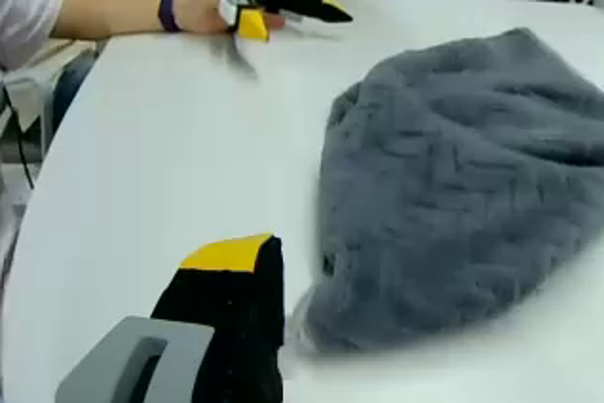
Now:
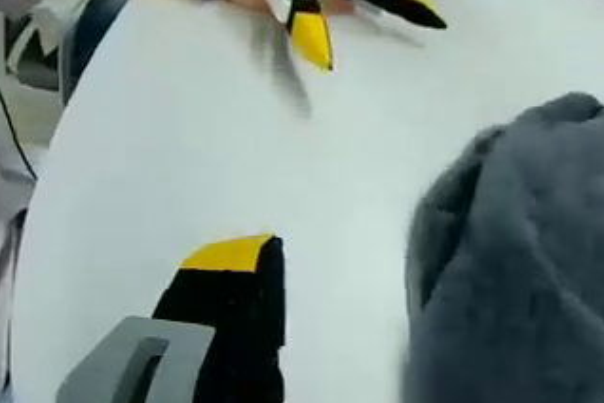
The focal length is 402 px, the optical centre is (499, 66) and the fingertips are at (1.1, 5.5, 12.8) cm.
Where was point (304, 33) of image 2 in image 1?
[249, 24]
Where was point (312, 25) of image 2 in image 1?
[253, 18]
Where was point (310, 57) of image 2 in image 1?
[254, 36]
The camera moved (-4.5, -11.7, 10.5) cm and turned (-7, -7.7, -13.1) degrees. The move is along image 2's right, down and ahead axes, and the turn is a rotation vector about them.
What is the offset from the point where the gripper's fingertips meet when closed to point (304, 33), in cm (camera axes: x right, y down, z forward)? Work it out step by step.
In image 1: (249, 24)
Lens distortion: too large to triangulate
Estimated depth ≈ 26.5 cm
Right of the camera ≈ -14.1 cm
Down from the camera ≈ -2.4 cm
From the fingertips = (right, down, depth) − fingertips = (-14.1, -2.4, 26.5) − (1.1, 5.5, 12.8) = (-15.2, -7.9, 13.7) cm
Between the fingers? no
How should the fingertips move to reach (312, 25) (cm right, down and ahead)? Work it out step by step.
In image 1: (253, 18)
Lens distortion: too large to triangulate
Estimated depth ≈ 26.8 cm
Right of the camera ≈ -13.6 cm
Down from the camera ≈ -3.0 cm
From the fingertips = (right, down, depth) − fingertips = (-13.6, -3.0, 26.8) − (1.1, 5.5, 12.8) = (-14.7, -8.5, 14.0) cm
Between the fingers? no
